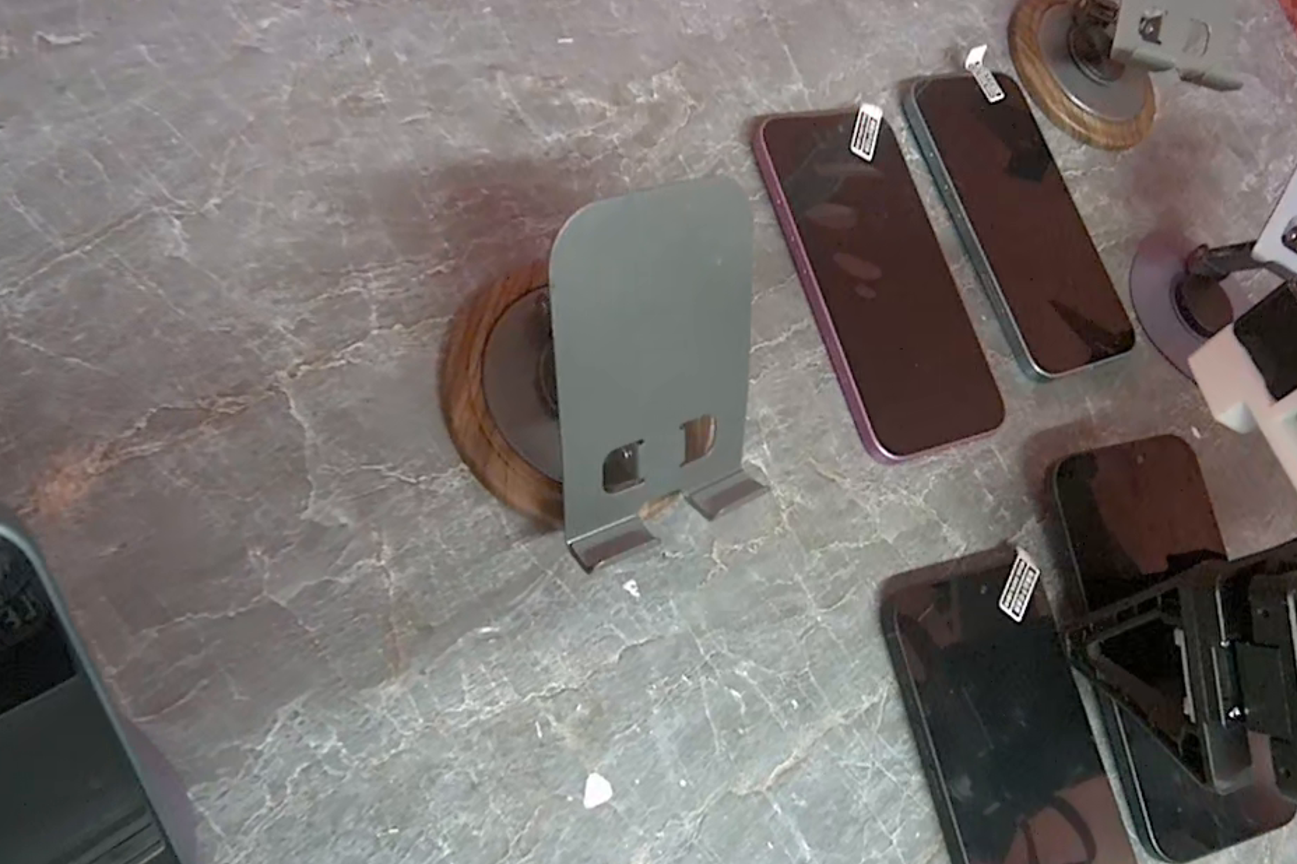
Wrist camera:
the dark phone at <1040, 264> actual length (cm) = 14
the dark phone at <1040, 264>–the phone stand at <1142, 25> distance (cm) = 12
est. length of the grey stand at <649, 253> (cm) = 9
